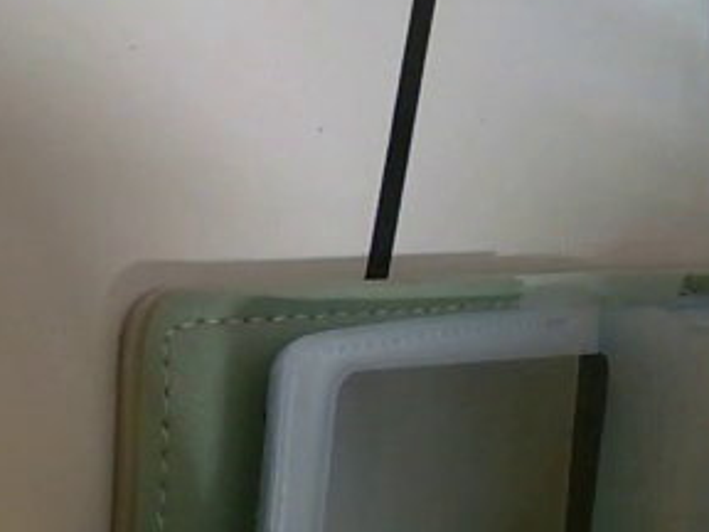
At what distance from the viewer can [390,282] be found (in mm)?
117

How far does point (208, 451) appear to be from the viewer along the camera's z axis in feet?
0.321

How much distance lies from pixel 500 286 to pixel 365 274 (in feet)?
0.076

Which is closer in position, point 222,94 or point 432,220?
point 222,94

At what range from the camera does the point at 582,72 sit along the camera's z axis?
0.143 metres

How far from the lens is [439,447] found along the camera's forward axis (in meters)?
0.123

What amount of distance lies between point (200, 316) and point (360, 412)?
1.02 inches

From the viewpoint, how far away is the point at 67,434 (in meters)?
0.088

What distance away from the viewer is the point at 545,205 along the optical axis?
14.0 centimetres

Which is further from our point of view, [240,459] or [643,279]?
[643,279]

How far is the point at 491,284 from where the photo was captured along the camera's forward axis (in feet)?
0.422

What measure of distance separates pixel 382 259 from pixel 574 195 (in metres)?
0.041

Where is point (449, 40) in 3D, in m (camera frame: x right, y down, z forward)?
(0.011, -0.027, 0.121)

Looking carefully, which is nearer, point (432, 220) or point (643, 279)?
point (432, 220)

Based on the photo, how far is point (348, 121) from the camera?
11.0 cm

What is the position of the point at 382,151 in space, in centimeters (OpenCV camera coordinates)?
(0.3, -1.3, 11.5)
